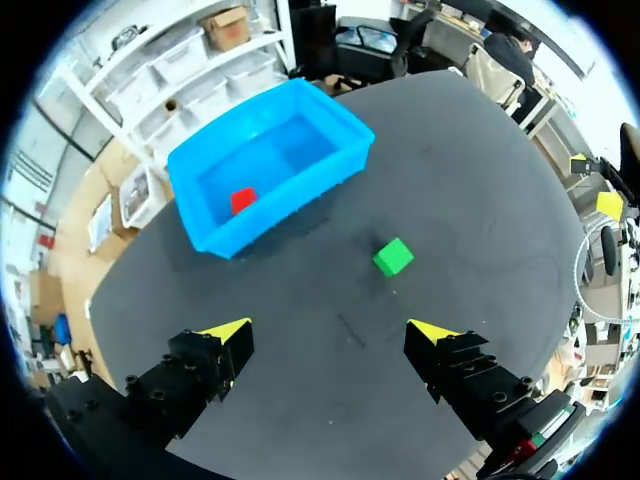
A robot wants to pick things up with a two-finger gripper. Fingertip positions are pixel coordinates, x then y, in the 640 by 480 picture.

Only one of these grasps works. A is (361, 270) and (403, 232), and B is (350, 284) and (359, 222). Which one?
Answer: A

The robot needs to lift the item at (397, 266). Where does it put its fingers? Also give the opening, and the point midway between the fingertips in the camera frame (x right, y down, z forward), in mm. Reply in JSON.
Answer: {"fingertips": [[371, 246], [407, 270]], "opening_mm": 52, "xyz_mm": [72, 16, 241]}

